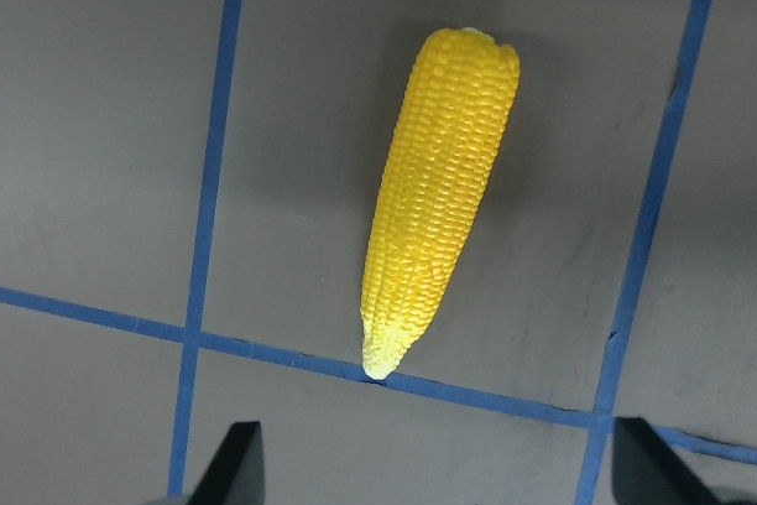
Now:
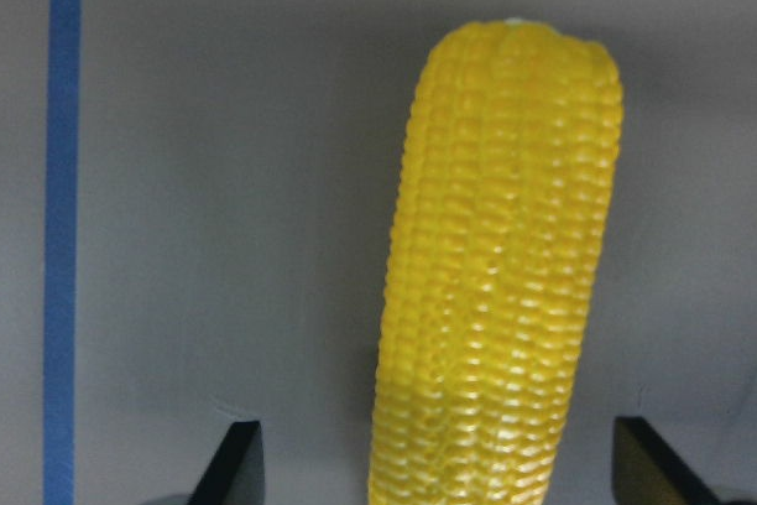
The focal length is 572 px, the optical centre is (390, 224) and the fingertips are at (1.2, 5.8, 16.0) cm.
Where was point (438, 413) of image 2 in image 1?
[401, 215]
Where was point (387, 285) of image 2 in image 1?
[388, 157]
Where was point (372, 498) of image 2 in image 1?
[367, 259]
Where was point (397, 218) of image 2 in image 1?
[397, 123]
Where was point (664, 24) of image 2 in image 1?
[565, 35]
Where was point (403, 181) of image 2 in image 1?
[403, 104]
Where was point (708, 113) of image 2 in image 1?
[582, 90]
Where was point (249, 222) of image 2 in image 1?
[321, 117]
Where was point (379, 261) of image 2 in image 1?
[386, 146]
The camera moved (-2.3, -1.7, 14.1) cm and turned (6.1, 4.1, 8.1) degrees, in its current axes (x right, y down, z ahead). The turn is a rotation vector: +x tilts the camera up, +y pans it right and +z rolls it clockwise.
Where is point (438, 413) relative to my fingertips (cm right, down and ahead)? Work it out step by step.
In image 1: (401, 215)
Lens distortion: small
Without the rotation = (401, 215) rotated by (-6.1, -4.1, -8.1) degrees = (363, 277)
Parallax in y = 277 - 413 = -136 px
Pixels from centre = 277 - 224 = 53 px
Depth = (focal length * move down - pixels from centre * move ahead) / parallax = (572 * (-1.7) - 53 * 14.1) / (-136) = (-972.4 - 747.3) / (-136) = -1719.7 / (-136) = 12.6 cm
Right of the camera = (x - centre x) * depth / focal length = (438 - 390) * 12.6 / 572 = 1.1 cm
Down from the camera = (y - centre y) * depth / focal length = (413 - 224) * 12.6 / 572 = 4.2 cm
From the fingertips = (right, down, depth) - fingertips = (1.1, 4.2, 12.6) - (1.2, 5.8, 16.0) = (-0.1, -1.6, -3.4) cm
Would the fingertips close on that exact spot? no
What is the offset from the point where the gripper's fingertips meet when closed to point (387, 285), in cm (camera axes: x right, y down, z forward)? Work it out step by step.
In image 1: (388, 157)
Lens distortion: small
Without the rotation = (388, 157) rotated by (-6.1, -4.1, -8.1) degrees = (342, 222)
Parallax in y = 222 - 285 = -63 px
Pixels from centre = 222 - 224 = -2 px
Depth = (focal length * move down - pixels from centre * move ahead) / parallax = (572 * (-1.7) - (-2) * 14.1) / (-63) = (-972.4 - (-28.2)) / (-63) = -944.2 / (-63) = 15.0 cm
Right of the camera = (x - centre x) * depth / focal length = (387 - 390) * 15.0 / 572 = -0.1 cm
Down from the camera = (y - centre y) * depth / focal length = (285 - 224) * 15.0 / 572 = 1.6 cm
From the fingertips = (right, down, depth) - fingertips = (-0.1, 1.6, 15.0) - (1.2, 5.8, 16.0) = (-1.3, -4.2, -1.0) cm
Would the fingertips close on that exact spot? no
